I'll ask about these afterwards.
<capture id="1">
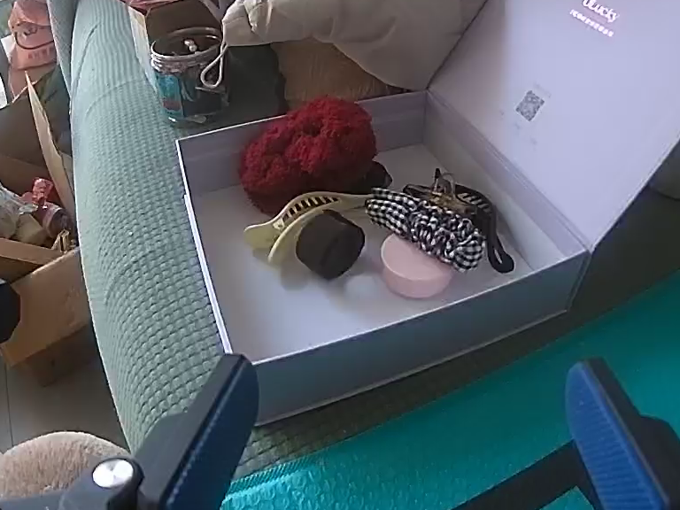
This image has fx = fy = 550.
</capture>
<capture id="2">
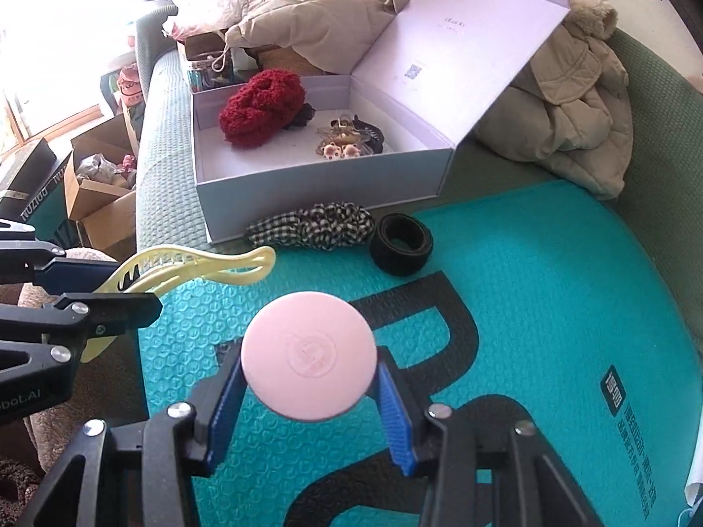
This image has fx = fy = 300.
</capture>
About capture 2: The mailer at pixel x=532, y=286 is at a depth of 8.5 in.
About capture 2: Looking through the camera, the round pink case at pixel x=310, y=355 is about 4.3 in away.
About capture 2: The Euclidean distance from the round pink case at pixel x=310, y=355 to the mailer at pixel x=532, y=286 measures 8.9 in.
